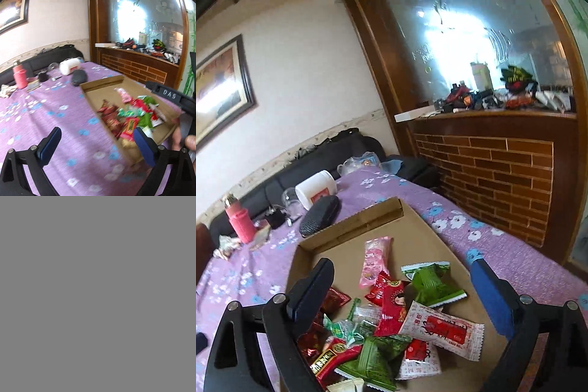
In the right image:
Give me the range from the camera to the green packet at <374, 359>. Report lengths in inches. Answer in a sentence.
The range from the camera to the green packet at <374, 359> is 4.0 inches.
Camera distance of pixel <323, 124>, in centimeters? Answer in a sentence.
Looking through the camera, pixel <323, 124> is about 158.1 centimeters away.
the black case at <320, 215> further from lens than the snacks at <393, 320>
yes
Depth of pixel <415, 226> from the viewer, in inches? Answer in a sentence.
Pixel <415, 226> sits 11.1 inches from the camera.
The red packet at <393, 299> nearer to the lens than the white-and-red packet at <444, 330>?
no
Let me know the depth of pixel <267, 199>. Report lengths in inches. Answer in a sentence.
Pixel <267, 199> has a depth from the camera of 51.0 inches.
